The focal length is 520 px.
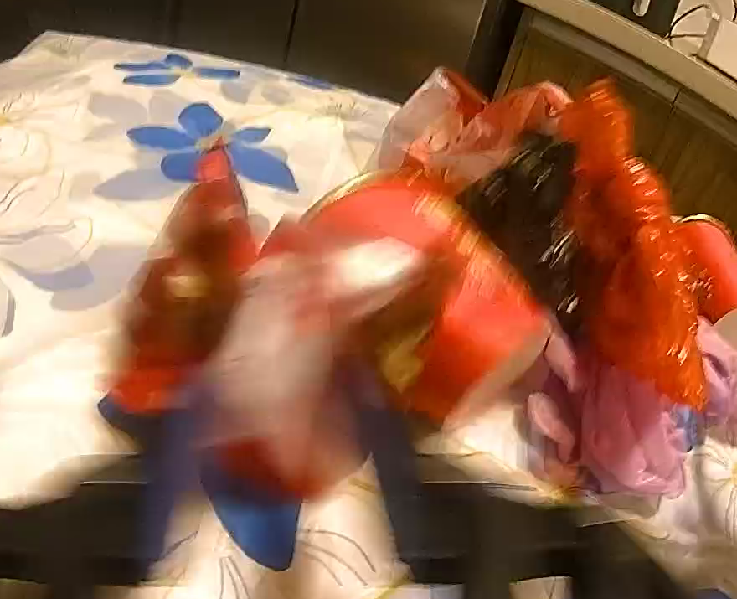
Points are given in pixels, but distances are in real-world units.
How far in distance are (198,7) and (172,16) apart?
9.7 cm

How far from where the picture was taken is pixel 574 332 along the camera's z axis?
0.674 feet

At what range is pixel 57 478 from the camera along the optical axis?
0.120m

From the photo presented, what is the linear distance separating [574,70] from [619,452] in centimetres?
82.4

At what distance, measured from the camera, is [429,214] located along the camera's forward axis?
180mm

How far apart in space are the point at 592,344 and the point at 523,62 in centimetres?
80.8

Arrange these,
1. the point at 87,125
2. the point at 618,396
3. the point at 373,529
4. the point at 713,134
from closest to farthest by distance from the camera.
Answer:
1. the point at 373,529
2. the point at 618,396
3. the point at 87,125
4. the point at 713,134

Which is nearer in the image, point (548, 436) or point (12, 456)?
point (12, 456)

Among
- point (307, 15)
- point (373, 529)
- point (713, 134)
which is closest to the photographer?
point (373, 529)

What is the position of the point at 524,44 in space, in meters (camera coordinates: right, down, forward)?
(0.300, -0.446, 0.829)

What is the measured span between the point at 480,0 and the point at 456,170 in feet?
2.160

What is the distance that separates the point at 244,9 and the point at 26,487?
1.052m

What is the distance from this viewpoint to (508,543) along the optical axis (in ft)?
0.246

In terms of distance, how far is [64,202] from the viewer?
0.201 metres

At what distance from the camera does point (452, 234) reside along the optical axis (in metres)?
0.178

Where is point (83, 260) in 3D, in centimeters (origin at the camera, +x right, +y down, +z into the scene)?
(-11.1, -1.4, 18.1)

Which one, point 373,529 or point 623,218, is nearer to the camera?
point 373,529

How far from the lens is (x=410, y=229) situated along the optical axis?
17.2cm

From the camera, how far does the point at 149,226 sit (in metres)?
0.210

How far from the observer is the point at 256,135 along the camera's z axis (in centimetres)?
31.0

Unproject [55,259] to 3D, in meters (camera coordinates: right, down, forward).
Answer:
(-0.121, -0.014, 0.175)

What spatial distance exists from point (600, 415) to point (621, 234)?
0.071 meters

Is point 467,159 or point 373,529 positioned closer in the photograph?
point 373,529
